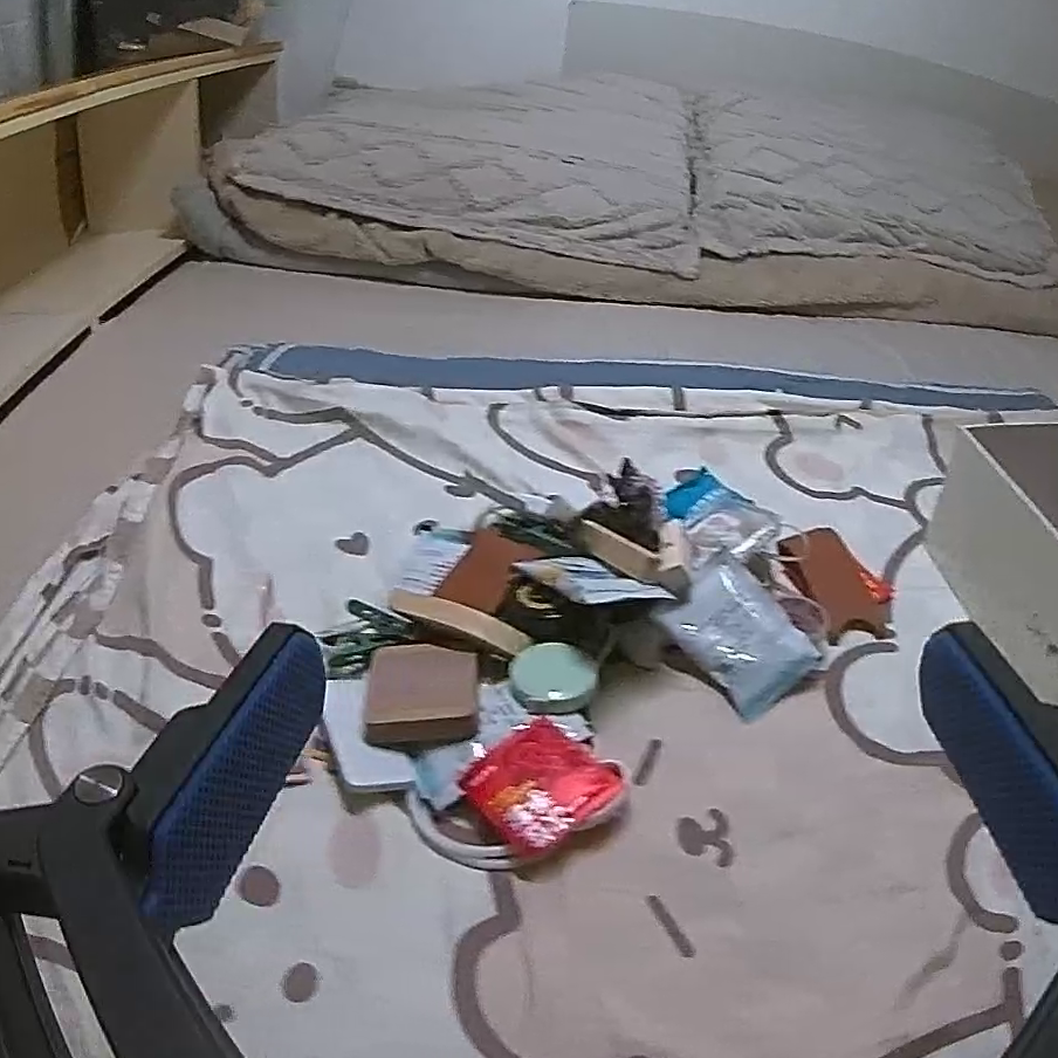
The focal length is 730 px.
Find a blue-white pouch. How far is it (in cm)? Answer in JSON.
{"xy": [739, 638], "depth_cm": 43.3}
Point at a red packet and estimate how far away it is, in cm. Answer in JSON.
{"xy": [548, 782], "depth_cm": 33.9}
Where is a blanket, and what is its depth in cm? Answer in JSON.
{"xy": [739, 912], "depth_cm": 30.5}
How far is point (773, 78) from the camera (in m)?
1.228
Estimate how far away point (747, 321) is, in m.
0.988
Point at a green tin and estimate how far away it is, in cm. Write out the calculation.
Location: (551, 673)
Endpoints: (508, 679), (598, 679)
Span in pixels = 598 - 508 = 90 px
Actual span: about 5.2 cm
Depth = focal length * actual span / span in pixels = 730 * 5.2 / 90 = 42.2 cm
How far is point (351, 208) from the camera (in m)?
0.891
